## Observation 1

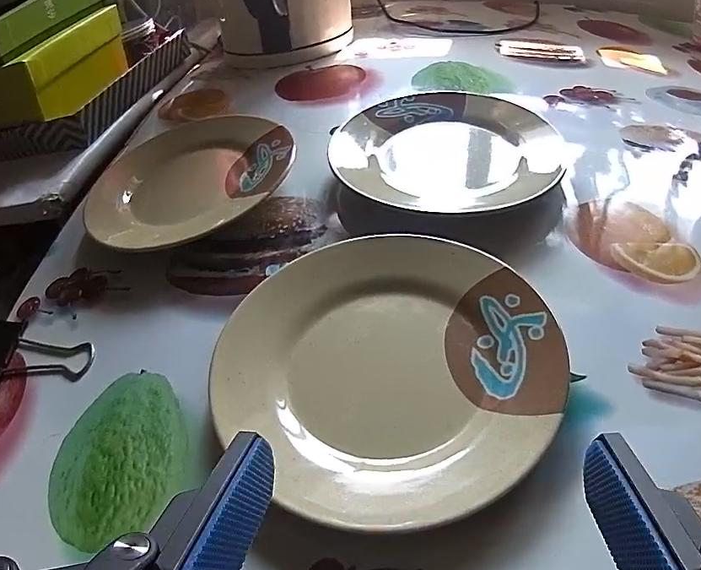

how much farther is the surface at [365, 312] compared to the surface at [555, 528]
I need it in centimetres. The difference in camera distance, the surface at [365, 312] minus the surface at [555, 528], is 8 centimeters.
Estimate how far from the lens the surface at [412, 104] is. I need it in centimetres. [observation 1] The camera is separated from the surface at [412, 104] by 36 centimeters.
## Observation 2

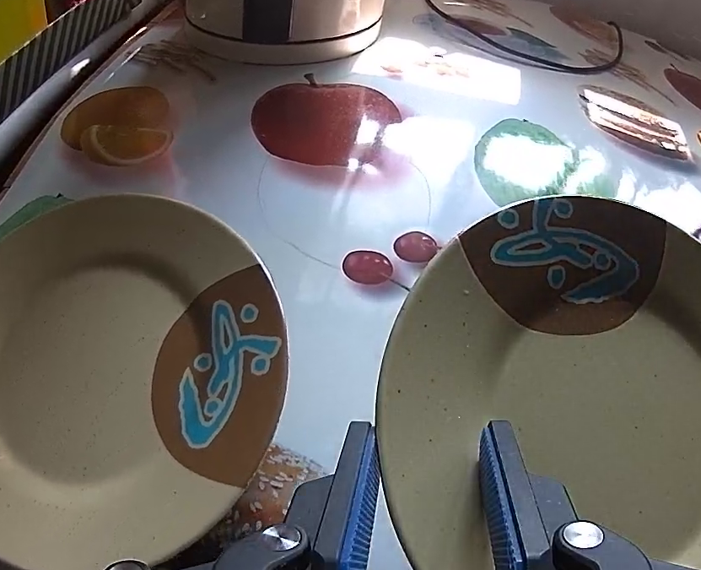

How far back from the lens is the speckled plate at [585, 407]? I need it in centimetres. The camera sees the speckled plate at [585, 407] at a depth of 13 centimeters.
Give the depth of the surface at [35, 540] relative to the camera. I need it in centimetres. From the viewpoint of this photo, the surface at [35, 540] is 12 centimeters away.
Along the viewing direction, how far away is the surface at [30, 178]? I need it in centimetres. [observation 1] In camera coordinates, the surface at [30, 178] has a depth of 41 centimeters.
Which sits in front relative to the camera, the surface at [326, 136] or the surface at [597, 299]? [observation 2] From the camera's viewpoint, the closer of the surface at [326, 136] and the surface at [597, 299] is the surface at [597, 299].
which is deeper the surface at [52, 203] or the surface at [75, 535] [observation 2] Checking the surface at [52, 203] against the surface at [75, 535], the farther from the camera turns out to be the surface at [52, 203].
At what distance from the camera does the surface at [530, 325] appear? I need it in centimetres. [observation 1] The surface at [530, 325] has a depth from the camera of 21 centimeters.
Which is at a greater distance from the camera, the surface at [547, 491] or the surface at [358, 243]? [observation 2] Of the surface at [547, 491] and the surface at [358, 243], the one with the larger depth is the surface at [358, 243].
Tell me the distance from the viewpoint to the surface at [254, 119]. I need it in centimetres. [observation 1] Relative to the camera, the surface at [254, 119] sits at a depth of 36 centimeters.
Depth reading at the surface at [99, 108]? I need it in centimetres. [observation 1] The camera is separated from the surface at [99, 108] by 44 centimeters.
